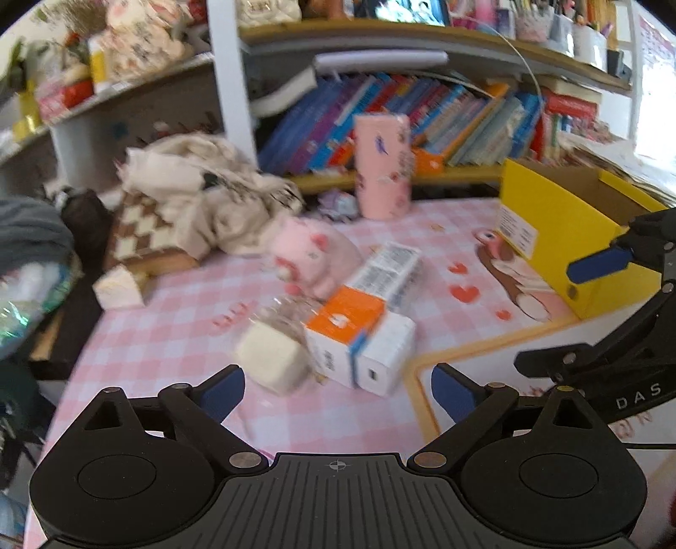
When you look at this photo, can you tell me which of the two, the white upright post at (230, 85) or pixel (424, 110), is positioned farther away from the camera that took it?

pixel (424, 110)

Determine whether pixel (220, 74) or pixel (463, 395) is closer to the camera.

pixel (463, 395)

what depth is pixel (130, 171) at
Use millimeters. Leave out the unit.

337

Give me the depth of pixel (502, 108). Use millimeters. Leave out the unit.

529

Quick one: pixel (562, 465) or pixel (92, 221), which is farther out from the camera?

pixel (92, 221)

